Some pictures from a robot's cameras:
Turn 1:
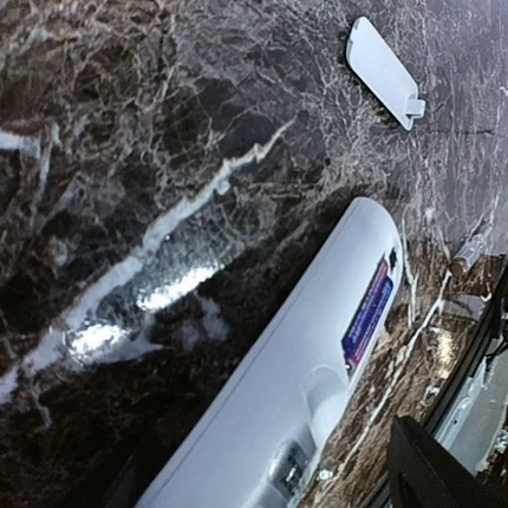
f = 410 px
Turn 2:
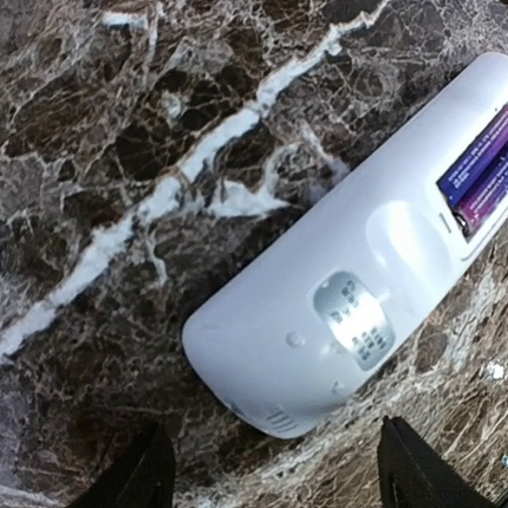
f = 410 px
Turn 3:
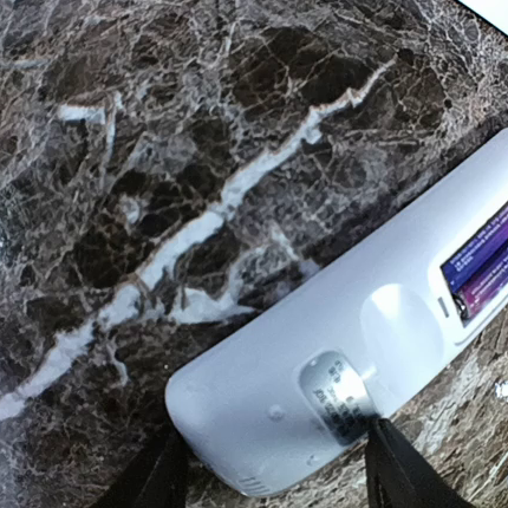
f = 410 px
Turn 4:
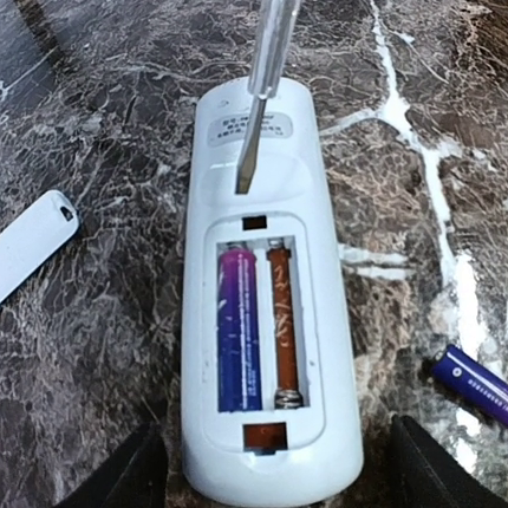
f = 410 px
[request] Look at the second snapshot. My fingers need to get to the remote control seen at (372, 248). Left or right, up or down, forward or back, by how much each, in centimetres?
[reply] Right: 2.2 cm, then up: 4.5 cm, then forward: 1.9 cm
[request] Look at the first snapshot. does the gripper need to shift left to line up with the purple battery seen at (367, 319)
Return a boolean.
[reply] False
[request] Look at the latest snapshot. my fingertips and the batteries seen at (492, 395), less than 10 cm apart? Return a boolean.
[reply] True
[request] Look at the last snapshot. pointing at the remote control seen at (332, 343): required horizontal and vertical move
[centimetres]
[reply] Right: 1.3 cm, then up: 2.2 cm
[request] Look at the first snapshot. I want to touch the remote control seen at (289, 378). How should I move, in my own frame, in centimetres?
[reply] Right: 0.3 cm, then up: 1.2 cm, then forward: 1.1 cm
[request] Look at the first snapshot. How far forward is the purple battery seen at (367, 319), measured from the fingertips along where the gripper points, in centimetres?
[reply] 4.0 cm
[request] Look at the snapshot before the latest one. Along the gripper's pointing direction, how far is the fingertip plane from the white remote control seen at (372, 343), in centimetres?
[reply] 0.7 cm
